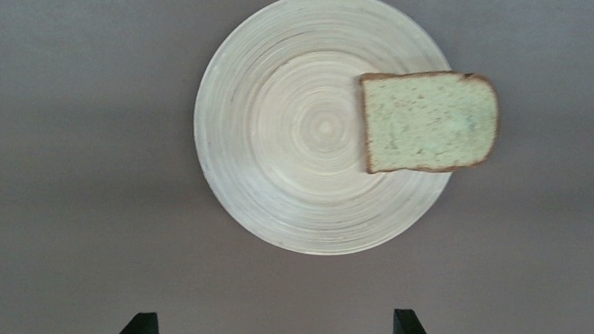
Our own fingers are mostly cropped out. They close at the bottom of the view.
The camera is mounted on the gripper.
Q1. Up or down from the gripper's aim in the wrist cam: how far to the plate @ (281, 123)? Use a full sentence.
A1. According to the wrist camera, the plate sits relative to the claw's center line at 8.8 centimeters up.

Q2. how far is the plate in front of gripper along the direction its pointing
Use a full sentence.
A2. Measured along the approach axis, the fingertips are short of the plate by 32.1 centimeters.

